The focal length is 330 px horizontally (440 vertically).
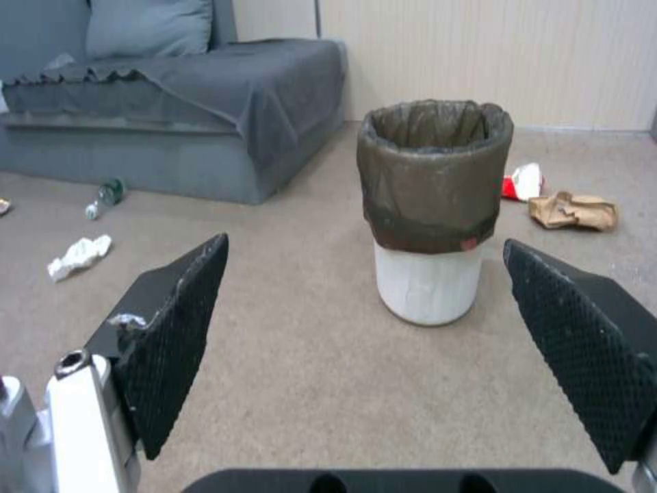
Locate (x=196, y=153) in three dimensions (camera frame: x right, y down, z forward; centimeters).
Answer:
(-41.2, -22.3, 105.3)

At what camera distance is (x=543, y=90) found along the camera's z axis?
1328mm

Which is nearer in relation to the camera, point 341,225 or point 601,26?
point 341,225

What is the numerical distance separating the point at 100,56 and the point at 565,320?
1.913 m

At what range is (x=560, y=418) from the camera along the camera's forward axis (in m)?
0.464

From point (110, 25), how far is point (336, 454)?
1.697 meters

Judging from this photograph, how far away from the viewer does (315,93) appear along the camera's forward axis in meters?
1.213

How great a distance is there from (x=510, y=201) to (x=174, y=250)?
0.909m

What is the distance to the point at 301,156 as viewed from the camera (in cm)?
124.0

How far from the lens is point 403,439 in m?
0.465

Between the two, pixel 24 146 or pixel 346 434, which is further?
pixel 24 146

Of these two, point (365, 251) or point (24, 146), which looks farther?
point (24, 146)

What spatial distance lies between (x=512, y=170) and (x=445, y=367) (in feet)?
2.386

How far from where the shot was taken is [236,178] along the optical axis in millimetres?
1039

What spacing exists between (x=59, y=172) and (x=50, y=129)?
14.6cm

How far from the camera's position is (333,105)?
140.0cm

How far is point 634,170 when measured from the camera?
3.309 feet

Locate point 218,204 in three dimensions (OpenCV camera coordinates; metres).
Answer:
(-0.348, -0.107, 1.075)

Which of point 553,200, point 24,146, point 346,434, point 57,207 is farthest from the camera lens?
point 24,146

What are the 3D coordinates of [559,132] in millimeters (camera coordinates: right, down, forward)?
(890, -337, 1297)

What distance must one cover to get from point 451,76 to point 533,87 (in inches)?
12.39

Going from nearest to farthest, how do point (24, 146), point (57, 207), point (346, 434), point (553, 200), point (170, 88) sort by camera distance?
point (346, 434) → point (553, 200) → point (170, 88) → point (57, 207) → point (24, 146)

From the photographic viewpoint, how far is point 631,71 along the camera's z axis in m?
1.218
